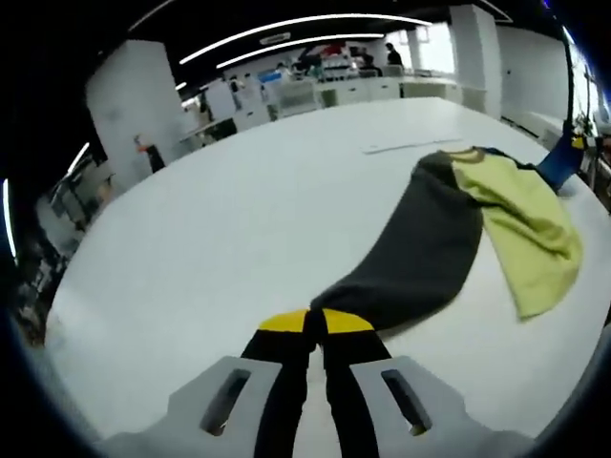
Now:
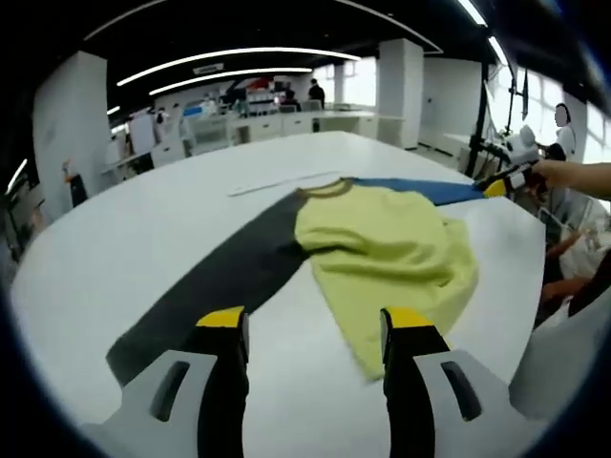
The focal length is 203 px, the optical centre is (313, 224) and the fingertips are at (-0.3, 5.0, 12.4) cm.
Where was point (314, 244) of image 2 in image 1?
[483, 201]
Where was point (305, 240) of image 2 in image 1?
[476, 197]
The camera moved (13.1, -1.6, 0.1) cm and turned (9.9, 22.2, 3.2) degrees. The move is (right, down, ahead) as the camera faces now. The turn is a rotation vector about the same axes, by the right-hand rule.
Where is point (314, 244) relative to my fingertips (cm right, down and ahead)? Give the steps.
Match in image 1: (483, 201)
Lens distortion: too large to triangulate
Depth by eye ≈ 27.2 cm
Right of the camera = (x − centre x) × depth / focal length = (314 − 313) × 27.2 / 203 = 0.1 cm
Down from the camera = (y − centre y) × depth / focal length = (244 − 224) × 27.2 / 203 = 2.7 cm
Offset = (right, down, depth) − fingertips = (0.1, 2.7, 27.2) − (-0.3, 5.0, 12.4) = (0.4, -2.3, 14.8) cm
Between the fingers? no
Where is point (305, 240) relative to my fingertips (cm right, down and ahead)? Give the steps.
Match in image 1: (476, 197)
Lens distortion: too large to triangulate
Depth by eye ≈ 28.3 cm
Right of the camera = (x − centre x) × depth / focal length = (305 − 313) × 28.3 / 203 = -1.1 cm
Down from the camera = (y − centre y) × depth / focal length = (240 − 224) × 28.3 / 203 = 2.2 cm
Offset = (right, down, depth) − fingertips = (-1.1, 2.2, 28.3) − (-0.3, 5.0, 12.4) = (-0.8, -2.8, 15.9) cm
Between the fingers? no
